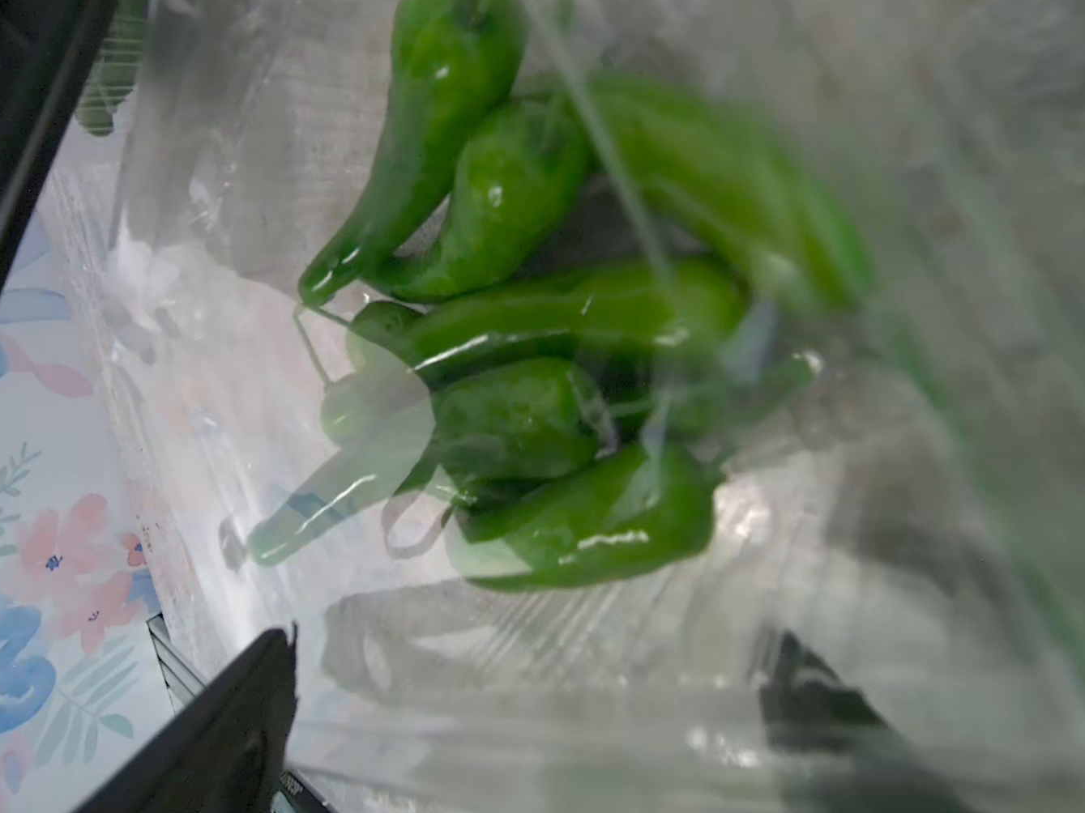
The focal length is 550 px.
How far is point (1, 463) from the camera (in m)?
0.50
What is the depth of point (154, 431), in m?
0.39
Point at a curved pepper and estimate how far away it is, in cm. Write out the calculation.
Location: (524, 163)
Edge pixels: (455, 182), (538, 244)
Apparent size = sqrt((538 - 455)^2 + (244 - 182)^2) = 104 px
Real size: about 1.9 cm
Depth = focal length * real size / apparent size = 550 * 1.9 / 104 = 10.0 cm
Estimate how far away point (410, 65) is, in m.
0.10
